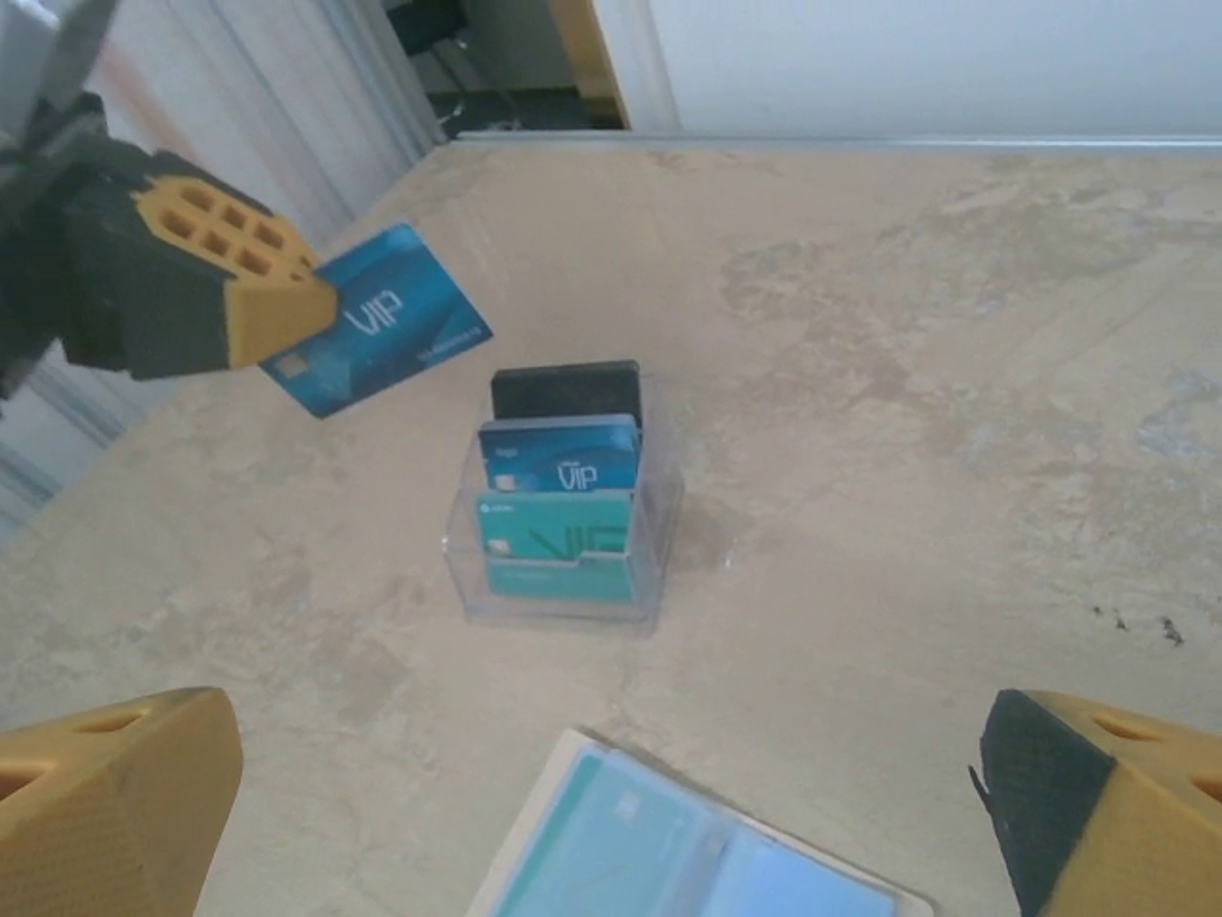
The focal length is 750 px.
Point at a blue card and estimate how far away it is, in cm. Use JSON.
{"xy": [375, 321], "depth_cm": 27.0}
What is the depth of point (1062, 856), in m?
0.08
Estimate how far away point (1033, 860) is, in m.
0.08
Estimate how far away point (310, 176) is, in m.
0.81
